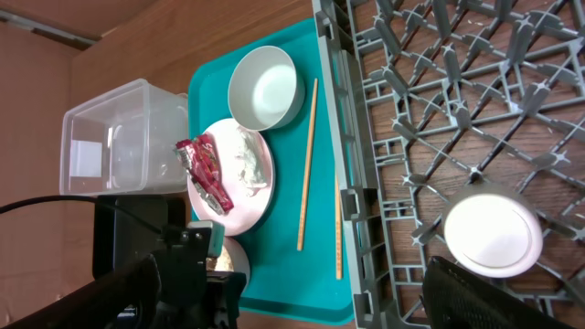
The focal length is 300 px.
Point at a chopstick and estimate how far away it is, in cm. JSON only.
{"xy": [313, 104], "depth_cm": 41.3}
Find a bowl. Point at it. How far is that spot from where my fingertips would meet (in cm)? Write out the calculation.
Where the fingertips would meet: at (289, 272), depth ≈ 9.5 cm
Bowl: at (267, 86), depth ≈ 45.6 cm
Ahead = object depth - fingertip depth = 45.6 - 9.5 = 36.1 cm
Right of the fingertips ≈ -3.4 cm
Down from the fingertips ≈ -15.3 cm
Distance = √(ahead² + right² + down²) = √(36.1² + (-3.4)² + (-15.3)²) = 39.4 cm
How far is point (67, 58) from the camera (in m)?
0.898
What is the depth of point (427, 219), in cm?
32.7
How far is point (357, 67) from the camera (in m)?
0.367
